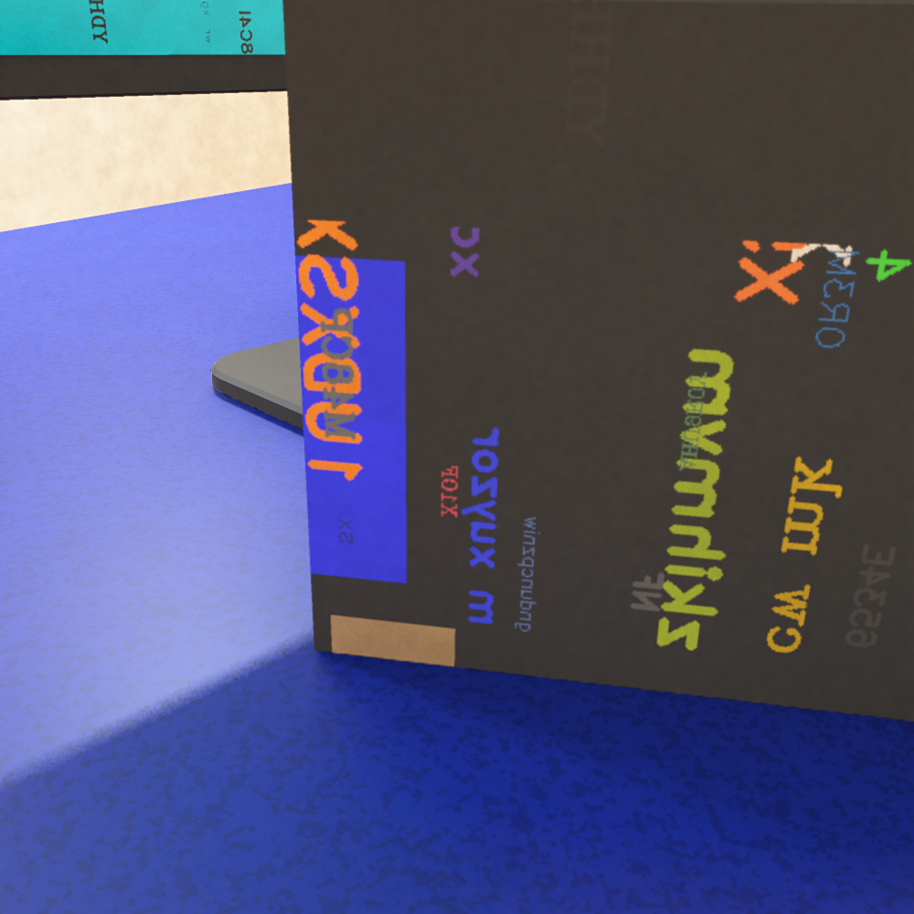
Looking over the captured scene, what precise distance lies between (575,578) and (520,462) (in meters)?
0.032

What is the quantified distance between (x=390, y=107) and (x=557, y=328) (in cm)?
5.7

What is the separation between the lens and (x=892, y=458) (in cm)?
21.1

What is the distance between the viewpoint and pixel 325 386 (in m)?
0.228

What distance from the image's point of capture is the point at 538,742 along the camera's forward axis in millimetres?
226

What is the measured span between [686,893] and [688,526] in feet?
0.253

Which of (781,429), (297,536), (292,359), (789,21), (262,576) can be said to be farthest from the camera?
(292,359)

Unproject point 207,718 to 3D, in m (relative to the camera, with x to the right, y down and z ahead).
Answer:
(-0.058, 0.061, 0.232)

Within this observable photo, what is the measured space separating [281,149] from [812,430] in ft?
11.289

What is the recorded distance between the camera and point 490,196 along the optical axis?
0.673 feet

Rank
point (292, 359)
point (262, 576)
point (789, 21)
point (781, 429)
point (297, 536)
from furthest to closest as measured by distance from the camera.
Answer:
1. point (292, 359)
2. point (297, 536)
3. point (262, 576)
4. point (781, 429)
5. point (789, 21)

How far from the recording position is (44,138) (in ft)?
9.161

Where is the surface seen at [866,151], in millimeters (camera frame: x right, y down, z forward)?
(78, -58, 189)

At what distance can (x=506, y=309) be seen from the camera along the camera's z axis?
0.214m

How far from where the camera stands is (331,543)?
24.4cm

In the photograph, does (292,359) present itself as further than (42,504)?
Yes

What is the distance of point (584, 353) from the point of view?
0.703 ft

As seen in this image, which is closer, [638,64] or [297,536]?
[638,64]

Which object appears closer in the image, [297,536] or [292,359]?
[297,536]

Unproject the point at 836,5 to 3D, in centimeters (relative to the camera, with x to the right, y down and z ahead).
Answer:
(6.9, -8.2, 18.1)

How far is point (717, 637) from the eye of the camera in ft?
0.772

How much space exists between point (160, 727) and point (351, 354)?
9.7 cm

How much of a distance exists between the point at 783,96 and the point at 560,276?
0.054 m
